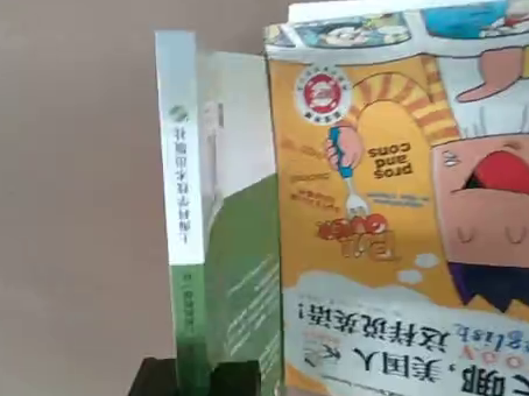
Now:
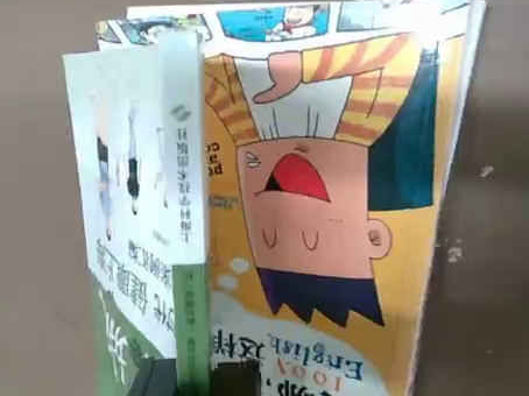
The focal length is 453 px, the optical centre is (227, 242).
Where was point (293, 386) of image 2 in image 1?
[480, 370]
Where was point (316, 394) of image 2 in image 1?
[507, 377]
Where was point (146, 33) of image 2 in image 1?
[327, 35]
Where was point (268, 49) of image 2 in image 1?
[481, 46]
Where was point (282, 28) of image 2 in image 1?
[503, 23]
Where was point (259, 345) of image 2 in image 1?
[443, 334]
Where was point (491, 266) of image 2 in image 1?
out of view
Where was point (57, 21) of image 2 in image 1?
[191, 20]
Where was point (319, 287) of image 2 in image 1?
[522, 278]
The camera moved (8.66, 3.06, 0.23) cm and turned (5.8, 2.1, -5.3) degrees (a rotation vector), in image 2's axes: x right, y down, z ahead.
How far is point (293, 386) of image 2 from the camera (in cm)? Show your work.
Same point in image 1: (480, 370)
Lens distortion: small
Corrected for the turn = (480, 370) rotated by (-5.8, -2.1, 5.3) degrees = (452, 441)
Parallax in x = 452 - 293 = 159 px
Pixels from centre = 452 - 227 = 225 px
Depth = (focal length * move right - pixels from centre * move ahead) / parallax = (453 * 8.66 - 225 * 0.23) / 159 = (3922.98 - 51.75) / 159 = 3871.23 / 159 = 24.3 cm
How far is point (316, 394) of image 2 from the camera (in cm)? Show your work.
Same point in image 1: (507, 377)
Lens distortion: small
Corrected for the turn = (507, 377) rotated by (-5.8, -2.1, 5.3) degrees = (479, 450)
Parallax in x = 479 - 316 = 163 px
Pixels from centre = 479 - 227 = 252 px
Depth = (focal length * move right - pixels from centre * move ahead) / parallax = (453 * 8.66 - 252 * 0.23) / 163 = (3922.98 - 57.96) / 163 = 3865.02 / 163 = 23.7 cm
